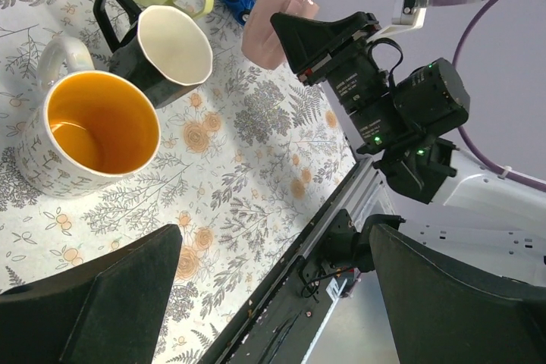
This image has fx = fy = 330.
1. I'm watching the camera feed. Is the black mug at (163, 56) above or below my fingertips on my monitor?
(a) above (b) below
(a) above
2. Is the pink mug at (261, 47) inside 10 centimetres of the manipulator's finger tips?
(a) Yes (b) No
(b) No
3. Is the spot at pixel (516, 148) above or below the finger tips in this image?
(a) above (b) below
(a) above
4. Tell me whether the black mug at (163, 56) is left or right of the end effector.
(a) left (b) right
(a) left
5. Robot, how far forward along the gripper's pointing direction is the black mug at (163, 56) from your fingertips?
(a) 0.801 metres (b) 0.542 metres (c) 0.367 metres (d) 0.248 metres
(d) 0.248 metres
